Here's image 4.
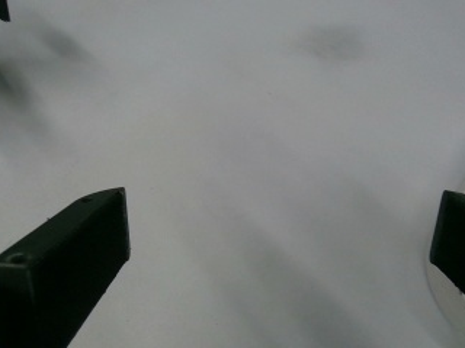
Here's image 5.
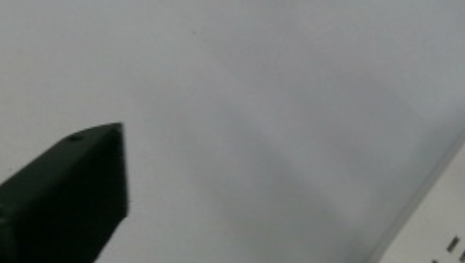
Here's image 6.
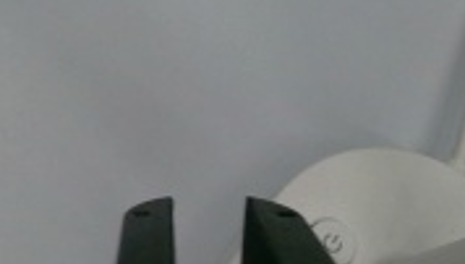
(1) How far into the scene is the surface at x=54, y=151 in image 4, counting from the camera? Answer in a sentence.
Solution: That's 276 millimetres.
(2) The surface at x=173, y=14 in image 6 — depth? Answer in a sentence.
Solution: I'd say 234 millimetres.
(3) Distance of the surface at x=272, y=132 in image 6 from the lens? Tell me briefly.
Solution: Depth: 223 millimetres.
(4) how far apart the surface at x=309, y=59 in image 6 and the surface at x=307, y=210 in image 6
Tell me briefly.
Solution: approx 78 millimetres
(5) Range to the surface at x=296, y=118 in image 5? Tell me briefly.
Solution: 230 millimetres or so.
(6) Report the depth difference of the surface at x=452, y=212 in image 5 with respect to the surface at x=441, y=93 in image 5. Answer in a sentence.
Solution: Depth difference is -52 millimetres.
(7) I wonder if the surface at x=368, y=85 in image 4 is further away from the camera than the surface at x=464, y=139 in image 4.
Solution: Yep
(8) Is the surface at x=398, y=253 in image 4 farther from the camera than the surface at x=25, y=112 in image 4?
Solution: Nope
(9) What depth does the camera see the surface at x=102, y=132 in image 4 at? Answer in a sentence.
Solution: It's roughly 278 millimetres from the lens.
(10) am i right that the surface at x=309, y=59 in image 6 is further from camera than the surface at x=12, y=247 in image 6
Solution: Yep
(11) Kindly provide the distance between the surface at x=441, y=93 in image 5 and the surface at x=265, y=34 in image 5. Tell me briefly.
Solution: Roughly 111 millimetres.
